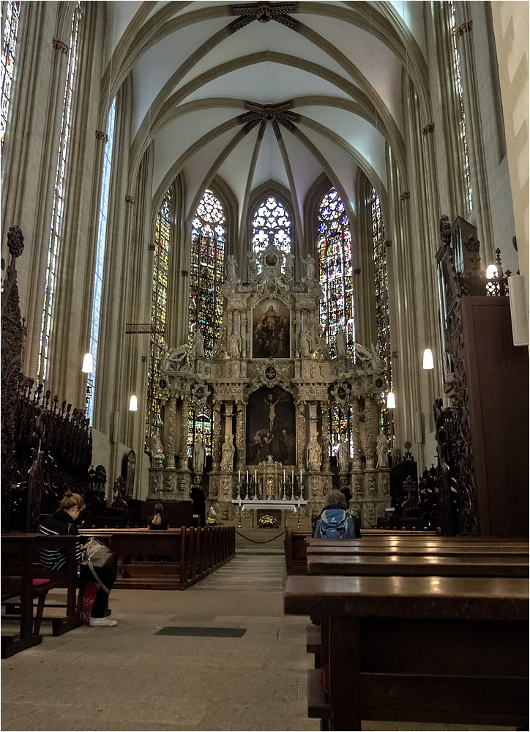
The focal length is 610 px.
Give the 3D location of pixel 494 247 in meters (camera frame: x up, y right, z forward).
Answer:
(2.23, 4.33, 11.54)

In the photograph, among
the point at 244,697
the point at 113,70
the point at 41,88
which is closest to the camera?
the point at 244,697

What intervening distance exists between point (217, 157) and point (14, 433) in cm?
2048

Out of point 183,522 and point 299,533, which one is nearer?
point 299,533

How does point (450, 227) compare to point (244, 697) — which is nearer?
point (244, 697)

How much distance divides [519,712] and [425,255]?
17022 mm

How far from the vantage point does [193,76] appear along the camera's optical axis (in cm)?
2264

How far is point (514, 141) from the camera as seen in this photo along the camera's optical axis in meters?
3.49

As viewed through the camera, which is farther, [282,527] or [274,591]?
[282,527]

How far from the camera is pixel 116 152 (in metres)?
20.7

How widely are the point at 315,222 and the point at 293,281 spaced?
580 centimetres

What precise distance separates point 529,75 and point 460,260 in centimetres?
760

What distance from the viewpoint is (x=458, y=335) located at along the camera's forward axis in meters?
6.68

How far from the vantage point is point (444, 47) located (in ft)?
51.3

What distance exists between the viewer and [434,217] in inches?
658

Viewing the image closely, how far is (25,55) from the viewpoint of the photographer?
43.3ft

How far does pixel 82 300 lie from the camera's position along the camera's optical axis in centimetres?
1686

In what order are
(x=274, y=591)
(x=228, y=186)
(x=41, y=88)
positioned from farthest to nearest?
(x=228, y=186) > (x=41, y=88) > (x=274, y=591)

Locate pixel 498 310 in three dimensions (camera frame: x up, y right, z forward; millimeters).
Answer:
(553, 2339, 6121)

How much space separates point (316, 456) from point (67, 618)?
56.4ft

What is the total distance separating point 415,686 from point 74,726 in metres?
1.88

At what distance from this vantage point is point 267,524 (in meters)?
20.6

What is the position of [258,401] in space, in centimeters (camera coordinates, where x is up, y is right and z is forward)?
(-136, -24, 2341)
